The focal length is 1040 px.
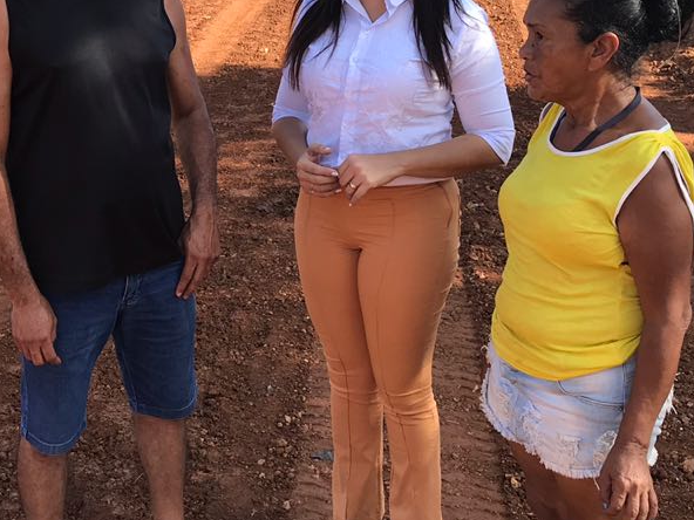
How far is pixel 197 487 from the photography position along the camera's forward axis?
3361 mm

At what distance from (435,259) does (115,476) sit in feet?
4.81

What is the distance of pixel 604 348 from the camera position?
2.15 meters

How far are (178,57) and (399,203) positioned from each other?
0.67m

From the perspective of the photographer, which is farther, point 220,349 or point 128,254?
point 220,349

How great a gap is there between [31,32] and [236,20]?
8.56 m

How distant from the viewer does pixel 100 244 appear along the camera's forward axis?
244 centimetres

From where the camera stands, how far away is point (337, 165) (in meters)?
2.53

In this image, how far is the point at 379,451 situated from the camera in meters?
2.90

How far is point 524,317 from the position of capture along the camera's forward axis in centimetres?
225

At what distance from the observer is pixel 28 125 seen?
228cm

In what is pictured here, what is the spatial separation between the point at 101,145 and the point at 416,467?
1157mm

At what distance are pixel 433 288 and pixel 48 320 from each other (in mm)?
929

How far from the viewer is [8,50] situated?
2185 mm

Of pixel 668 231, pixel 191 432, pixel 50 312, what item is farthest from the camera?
pixel 191 432

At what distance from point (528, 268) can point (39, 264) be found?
112cm

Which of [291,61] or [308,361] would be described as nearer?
[291,61]

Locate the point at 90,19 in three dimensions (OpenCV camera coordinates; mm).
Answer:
(-579, -545, 2281)

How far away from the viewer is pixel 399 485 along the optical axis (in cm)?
278

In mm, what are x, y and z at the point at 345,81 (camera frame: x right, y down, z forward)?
(-6, -426, 2467)

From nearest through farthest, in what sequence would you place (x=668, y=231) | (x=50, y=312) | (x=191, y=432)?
1. (x=668, y=231)
2. (x=50, y=312)
3. (x=191, y=432)

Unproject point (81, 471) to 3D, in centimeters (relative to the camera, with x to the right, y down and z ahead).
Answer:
(-88, 70, 340)

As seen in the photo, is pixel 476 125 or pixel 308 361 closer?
pixel 476 125
